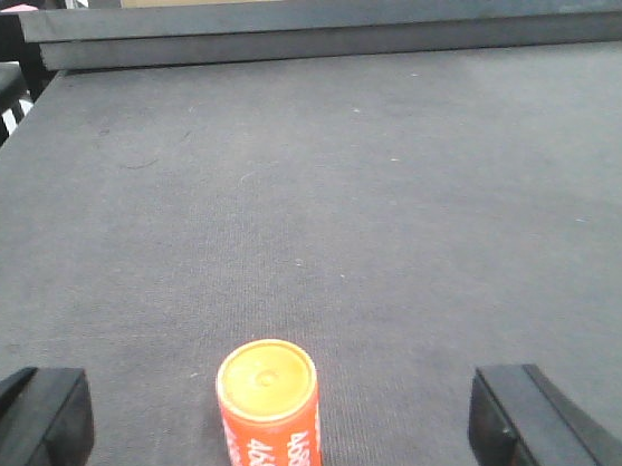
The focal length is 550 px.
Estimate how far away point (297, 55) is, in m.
0.735
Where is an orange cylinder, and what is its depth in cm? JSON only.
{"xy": [267, 379], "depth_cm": 24.4}
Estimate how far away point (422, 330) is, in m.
0.371
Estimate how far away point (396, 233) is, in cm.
45.6
